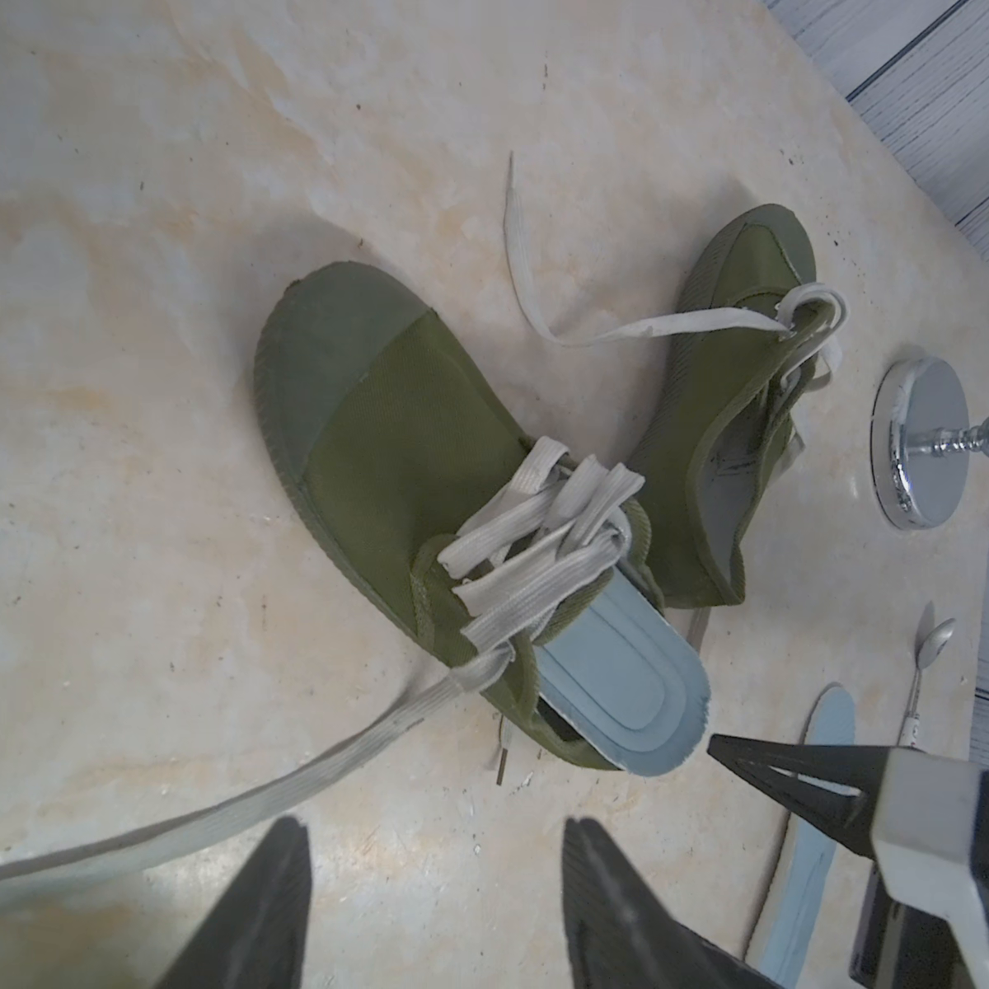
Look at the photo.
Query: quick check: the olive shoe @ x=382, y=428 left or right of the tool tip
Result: Left.
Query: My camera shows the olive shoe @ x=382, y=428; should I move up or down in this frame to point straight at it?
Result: Up.
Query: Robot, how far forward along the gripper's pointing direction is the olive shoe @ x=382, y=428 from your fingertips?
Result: 14cm.
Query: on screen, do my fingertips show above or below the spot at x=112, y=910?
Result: Above.
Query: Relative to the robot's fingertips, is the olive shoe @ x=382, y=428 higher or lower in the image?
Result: Higher.
